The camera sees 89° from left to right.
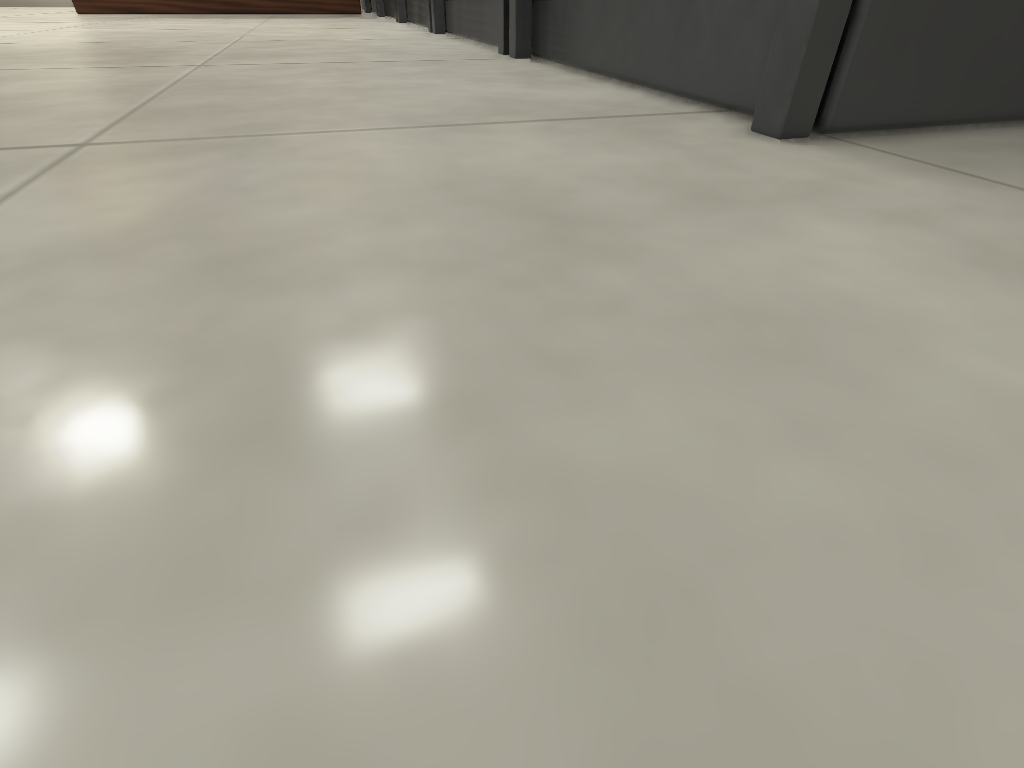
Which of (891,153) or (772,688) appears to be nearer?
(772,688)

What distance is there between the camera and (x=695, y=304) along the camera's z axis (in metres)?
0.21

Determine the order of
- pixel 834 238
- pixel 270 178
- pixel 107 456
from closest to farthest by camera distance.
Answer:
pixel 107 456 → pixel 834 238 → pixel 270 178

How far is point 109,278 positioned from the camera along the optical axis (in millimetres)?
227

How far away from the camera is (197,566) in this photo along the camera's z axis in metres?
0.11

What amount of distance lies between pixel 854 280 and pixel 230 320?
26.1 centimetres

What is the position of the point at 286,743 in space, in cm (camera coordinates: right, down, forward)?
(-3.7, 5.9, 8.7)

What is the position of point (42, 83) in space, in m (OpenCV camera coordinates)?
(-0.635, -0.406, 0.710)

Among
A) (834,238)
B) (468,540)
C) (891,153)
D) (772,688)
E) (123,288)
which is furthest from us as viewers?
(891,153)

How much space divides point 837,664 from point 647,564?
0.04 meters

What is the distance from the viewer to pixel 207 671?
0.315 feet

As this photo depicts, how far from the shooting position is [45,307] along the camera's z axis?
0.21 metres

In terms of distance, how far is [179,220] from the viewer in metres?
0.29

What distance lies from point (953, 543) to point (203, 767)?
0.16 meters

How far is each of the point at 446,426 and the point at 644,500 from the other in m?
0.06

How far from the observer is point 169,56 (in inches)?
40.34

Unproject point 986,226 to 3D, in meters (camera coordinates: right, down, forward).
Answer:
(0.260, -0.086, 0.288)

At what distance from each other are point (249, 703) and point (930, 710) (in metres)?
0.12

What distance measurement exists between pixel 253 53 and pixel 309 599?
1.32m

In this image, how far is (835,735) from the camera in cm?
8.8

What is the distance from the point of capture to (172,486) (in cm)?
13.2

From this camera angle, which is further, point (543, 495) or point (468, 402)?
point (468, 402)

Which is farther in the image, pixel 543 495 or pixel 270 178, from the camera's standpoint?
pixel 270 178
